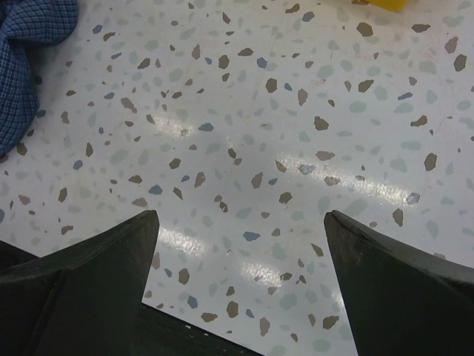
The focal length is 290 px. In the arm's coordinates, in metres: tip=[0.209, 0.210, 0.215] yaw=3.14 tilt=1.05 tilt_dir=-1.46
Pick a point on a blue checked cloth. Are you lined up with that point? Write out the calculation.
Blue checked cloth: at (30, 22)
Where the gripper would land if lowered vertically: (274, 225)
Gap right in the image ≈ -0.293 m
Gap up in the image ≈ 0.250 m
Image right, in the arm's axes = (cos(yaw), sin(yaw)) = (cos(3.14), sin(3.14)) = (-1.000, 0.002)
Image up, in the arm's axes = (-sin(yaw), cos(yaw)) = (-0.002, -1.000)
Move = gap right × image right + gap up × image up = -0.293 × (-1.000, 0.002) + 0.250 × (-0.002, -1.000) = (0.292, -0.251) m
New position = tip + move = (0.209, 0.210) + (0.292, -0.251) = (0.501, -0.041) m
Distance to move = √(0.292² + (-0.251)²) = 0.385 m
Lined up (within 0.02 m)? 0.385 ≥ 0.02, so no
